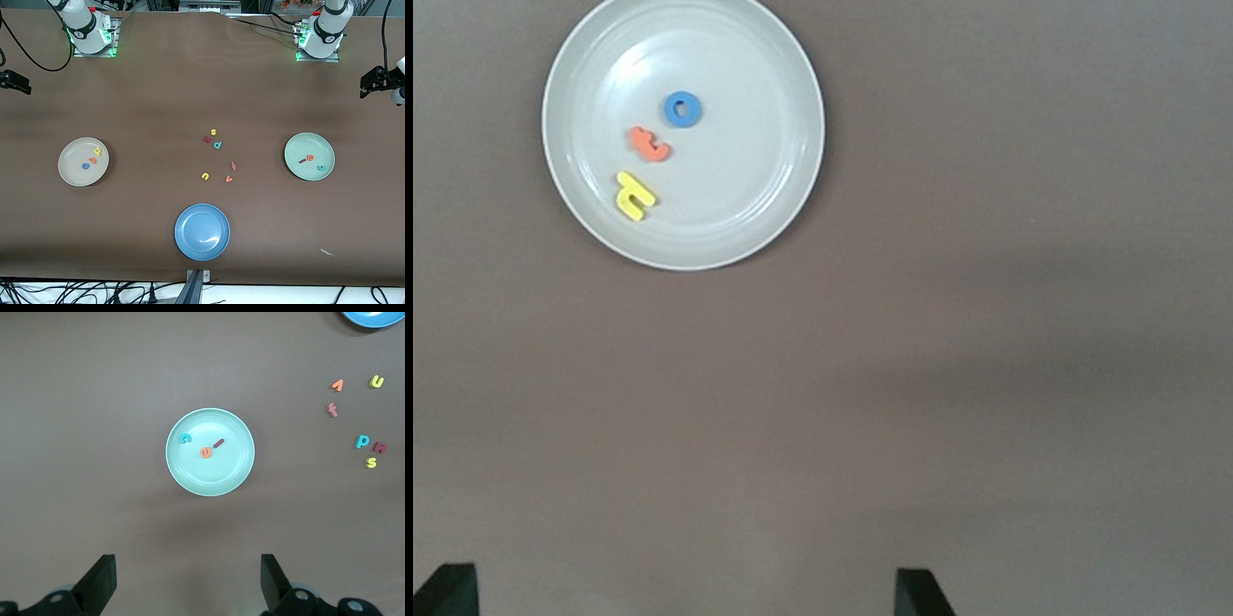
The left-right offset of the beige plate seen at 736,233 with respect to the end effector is 1.2 centimeters right.
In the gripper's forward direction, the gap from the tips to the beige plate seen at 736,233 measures 38.1 centimeters.
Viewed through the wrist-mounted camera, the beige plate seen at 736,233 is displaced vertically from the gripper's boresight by 8.5 centimeters up.
